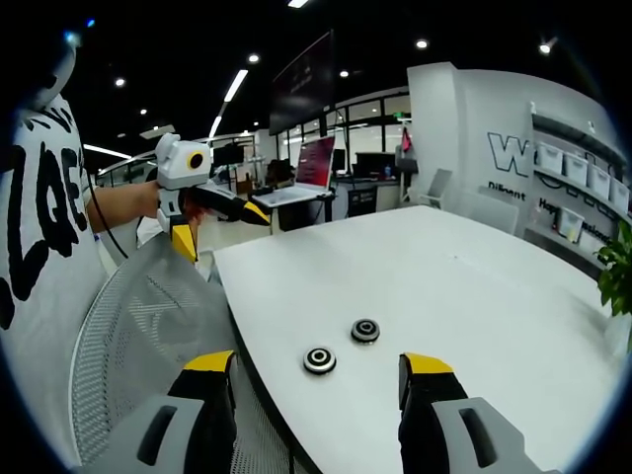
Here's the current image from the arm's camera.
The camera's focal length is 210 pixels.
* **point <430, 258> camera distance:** 0.529 metres
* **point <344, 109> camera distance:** 3.930 metres
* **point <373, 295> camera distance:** 0.395 metres
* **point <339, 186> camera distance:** 2.203 metres
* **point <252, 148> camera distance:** 4.992 metres
